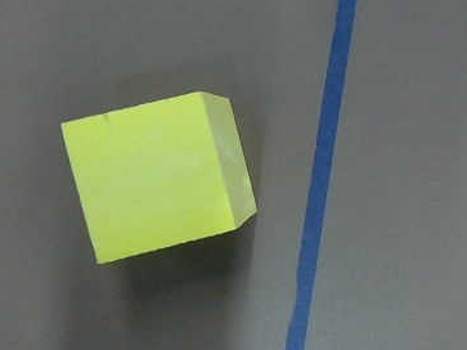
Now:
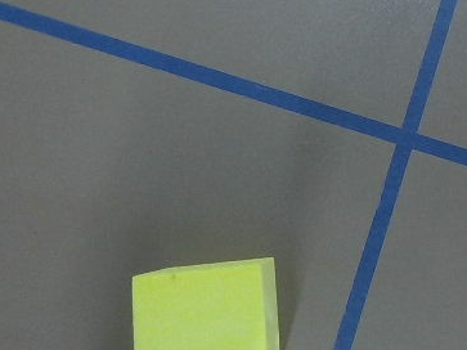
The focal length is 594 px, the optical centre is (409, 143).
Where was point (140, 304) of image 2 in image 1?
[77, 151]
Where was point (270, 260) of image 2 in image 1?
[225, 100]
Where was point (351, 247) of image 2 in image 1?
[312, 77]
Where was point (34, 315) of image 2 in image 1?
out of view
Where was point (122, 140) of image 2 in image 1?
out of view
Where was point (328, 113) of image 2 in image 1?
out of view
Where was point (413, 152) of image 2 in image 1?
out of view
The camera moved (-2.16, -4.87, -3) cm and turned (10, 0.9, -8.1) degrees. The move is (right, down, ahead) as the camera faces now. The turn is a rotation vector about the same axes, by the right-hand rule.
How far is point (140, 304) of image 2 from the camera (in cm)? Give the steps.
In image 1: (77, 151)
Lens distortion: small
Without the rotation = (77, 151) rotated by (-10, -0.9, 8.1) degrees = (56, 207)
Shift in y = 207 - 304 = -97 px
Pixels from centre = 207 - 143 = 64 px
Depth = (focal length * move down - pixels from centre * move ahead) / shift = (594 * (-4.87) - 64 * (-3)) / (-97) = (-2892.78 - (-192)) / (-97) = -2700.78 / (-97) = 27.8 cm
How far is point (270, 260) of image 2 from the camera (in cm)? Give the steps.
In image 1: (225, 100)
Lens distortion: small
Without the rotation = (225, 100) rotated by (-10, -0.9, 8.1) degrees = (216, 177)
Shift in y = 177 - 260 = -83 px
Pixels from centre = 177 - 143 = 34 px
Depth = (focal length * move down - pixels from centre * move ahead) / shift = (594 * (-4.87) - 34 * (-3)) / (-83) = (-2892.78 - (-102)) / (-83) = -2790.78 / (-83) = 33.6 cm
